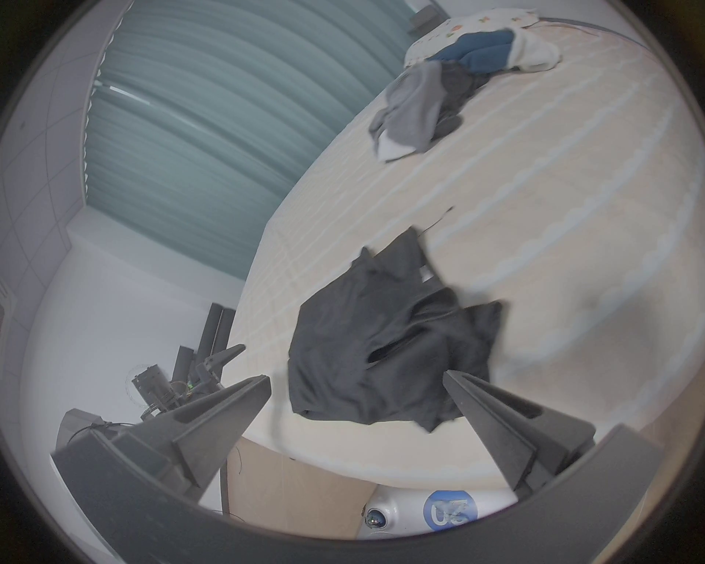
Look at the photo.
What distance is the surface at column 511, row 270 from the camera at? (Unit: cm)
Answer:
13.9 centimetres or so.
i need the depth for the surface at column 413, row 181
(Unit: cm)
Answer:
About 28.7 centimetres from the camera.
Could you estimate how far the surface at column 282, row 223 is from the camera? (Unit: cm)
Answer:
The camera is 93.4 centimetres from the surface at column 282, row 223.
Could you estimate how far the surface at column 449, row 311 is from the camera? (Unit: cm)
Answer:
Approximately 15.9 centimetres.
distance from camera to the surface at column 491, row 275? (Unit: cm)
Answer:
15.2 centimetres.
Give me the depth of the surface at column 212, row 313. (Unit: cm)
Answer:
Close to 200.9 centimetres.
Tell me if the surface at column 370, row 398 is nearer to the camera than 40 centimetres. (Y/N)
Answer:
Y
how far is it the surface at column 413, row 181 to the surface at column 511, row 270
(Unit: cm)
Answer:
About 21.9 centimetres.
